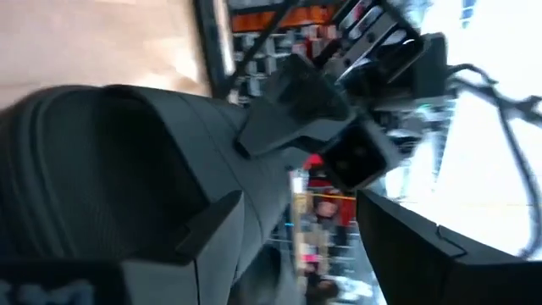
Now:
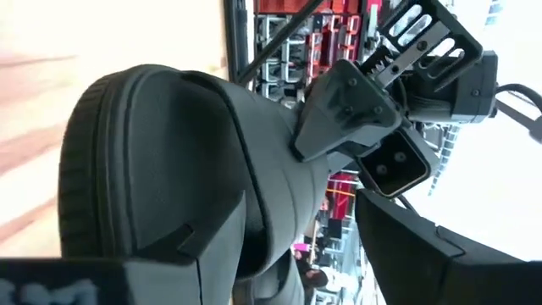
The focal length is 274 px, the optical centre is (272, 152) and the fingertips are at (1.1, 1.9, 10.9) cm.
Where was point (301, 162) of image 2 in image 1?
[249, 159]
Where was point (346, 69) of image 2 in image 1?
[297, 63]
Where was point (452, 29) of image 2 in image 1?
[398, 19]
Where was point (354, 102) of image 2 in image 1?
[307, 96]
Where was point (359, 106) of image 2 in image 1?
[312, 100]
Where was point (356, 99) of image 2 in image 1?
[308, 93]
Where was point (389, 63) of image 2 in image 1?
[341, 56]
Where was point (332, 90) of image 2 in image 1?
[284, 84]
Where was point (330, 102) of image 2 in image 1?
[282, 96]
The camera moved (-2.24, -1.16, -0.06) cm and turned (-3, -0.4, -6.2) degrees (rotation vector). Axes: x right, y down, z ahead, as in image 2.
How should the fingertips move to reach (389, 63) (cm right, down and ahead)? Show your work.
Same point in image 1: (341, 56)
Lens distortion: small
Without the rotation = (341, 56) rotated by (3, 0.4, 6.2) degrees = (355, 48)
Shift in x = 355 - 389 = -34 px
Pixels from centre = 355 - 272 = 83 px
Depth = (focal length * move right - pixels from centre * move ahead) / shift = (274 * (-2.24) - 83 * (-0.06)) / (-34) = (-613.76 - (-4.98)) / (-34) = -608.78 / (-34) = 17.9 cm
Right of the camera = (x - centre x) * depth / focal length = (389 - 272) * 17.9 / 274 = 7.6 cm
Down from the camera = (y - centre y) * depth / focal length = (63 - 152) * 17.9 / 274 = -5.8 cm
Offset = (right, down, depth) - fingertips = (7.6, -5.8, 17.9) - (1.1, 1.9, 10.9) = (6.5, -7.7, 7.0) cm
Between the fingers? no
